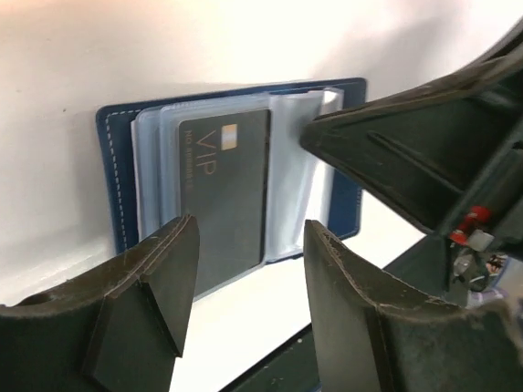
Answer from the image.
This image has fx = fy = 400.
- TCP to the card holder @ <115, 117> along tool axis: 3.8 cm
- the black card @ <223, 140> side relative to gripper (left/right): Left
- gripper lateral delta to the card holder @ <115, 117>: Left: 5.4 cm
